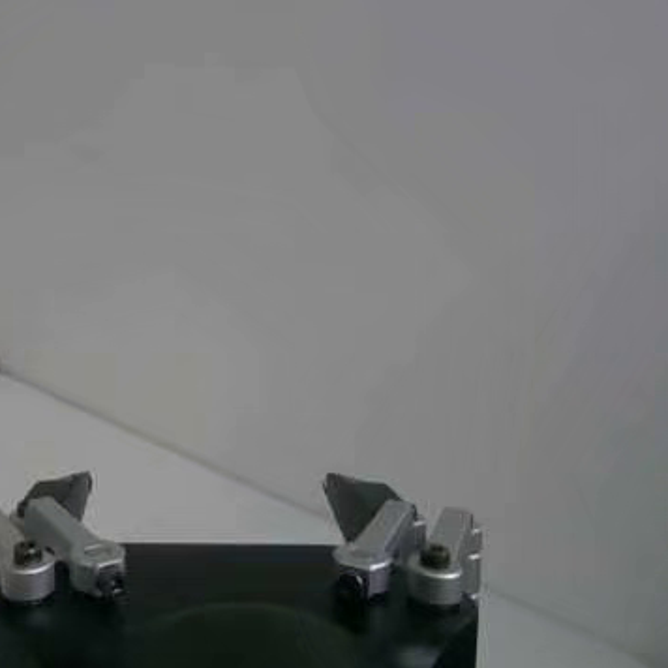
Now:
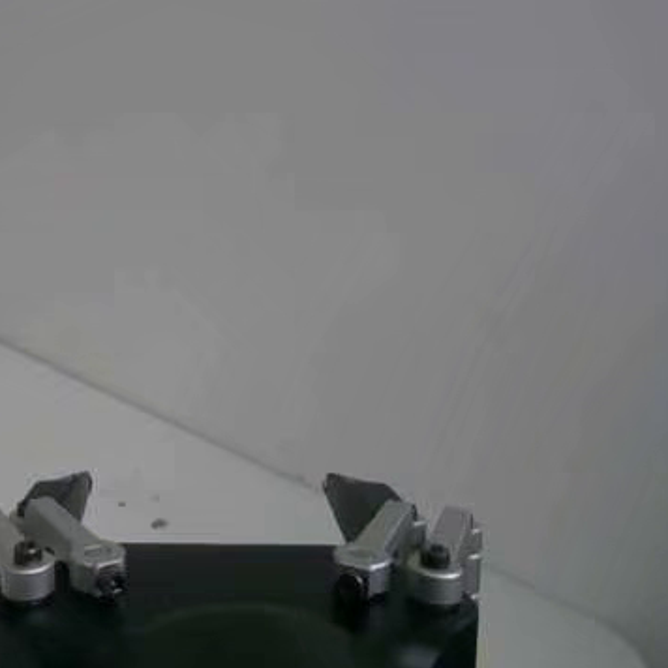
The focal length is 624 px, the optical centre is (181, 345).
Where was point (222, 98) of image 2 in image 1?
[232, 135]
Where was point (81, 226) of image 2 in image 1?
[96, 262]
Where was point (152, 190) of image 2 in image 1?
[166, 226]
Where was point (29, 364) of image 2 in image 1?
[47, 401]
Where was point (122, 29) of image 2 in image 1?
[131, 69]
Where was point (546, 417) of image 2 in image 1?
[569, 446]
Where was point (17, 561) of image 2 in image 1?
on the gripper
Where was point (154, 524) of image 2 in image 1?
hidden
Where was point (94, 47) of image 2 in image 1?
[104, 87]
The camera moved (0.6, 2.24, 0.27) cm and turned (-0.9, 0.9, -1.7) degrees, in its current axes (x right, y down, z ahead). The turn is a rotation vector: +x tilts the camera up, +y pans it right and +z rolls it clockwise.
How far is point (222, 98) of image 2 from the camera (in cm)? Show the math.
Same point in image 1: (232, 135)
Lens distortion: small
With the camera's turn undone = (232, 135) rotated by (0.9, -0.9, 1.7) degrees = (229, 126)
Parallax in y = 126 - 98 = 28 px
Pixels from centre = 126 - 345 = -219 px
Depth = (focal length · move down - pixels from centre · move ahead) / parallax = (624 · 2.24 - (-219) · 0.27) / 28 = (1397.76 - (-59.13)) / 28 = 1456.89 / 28 = 52.0 cm
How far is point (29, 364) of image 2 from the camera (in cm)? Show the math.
Same point in image 1: (47, 401)
Lens distortion: small
With the camera's turn undone = (47, 401) rotated by (0.9, -0.9, 1.7) degrees = (35, 387)
Parallax in y = 387 - 364 = 23 px
Pixels from centre = 387 - 345 = 42 px
Depth = (focal length · move down - pixels from centre · move ahead) / parallax = (624 · 2.24 - 42 · 0.27) / 23 = (1397.76 - 11.34) / 23 = 1386.42 / 23 = 60.3 cm
